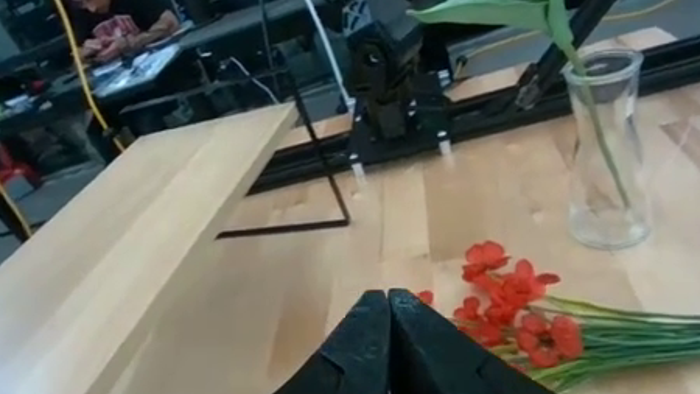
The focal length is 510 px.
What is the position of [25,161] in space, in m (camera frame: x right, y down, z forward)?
(-2.353, -0.260, 3.537)

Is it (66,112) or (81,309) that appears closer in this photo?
(81,309)

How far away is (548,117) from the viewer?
23.31 inches

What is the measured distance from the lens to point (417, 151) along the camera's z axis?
2.019 ft

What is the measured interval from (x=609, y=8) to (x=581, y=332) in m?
0.368

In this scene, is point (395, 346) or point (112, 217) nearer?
point (395, 346)

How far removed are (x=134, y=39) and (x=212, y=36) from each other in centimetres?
155.3

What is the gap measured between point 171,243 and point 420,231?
25.5 cm

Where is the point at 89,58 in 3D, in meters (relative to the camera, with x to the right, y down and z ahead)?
(-1.181, -0.626, 2.255)

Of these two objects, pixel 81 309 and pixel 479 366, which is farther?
pixel 81 309

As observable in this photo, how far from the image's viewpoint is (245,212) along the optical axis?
2.111ft

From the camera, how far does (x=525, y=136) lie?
0.585 meters

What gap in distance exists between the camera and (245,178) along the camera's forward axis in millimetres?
379

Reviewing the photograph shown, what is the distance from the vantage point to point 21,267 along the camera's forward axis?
0.372m

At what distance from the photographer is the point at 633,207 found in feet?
1.305

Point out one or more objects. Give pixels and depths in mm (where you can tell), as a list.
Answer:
- clear glass vase (604, 148)
- stem (585, 92): 349 mm

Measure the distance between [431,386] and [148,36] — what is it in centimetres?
250.8

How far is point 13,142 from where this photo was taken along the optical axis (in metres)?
3.469
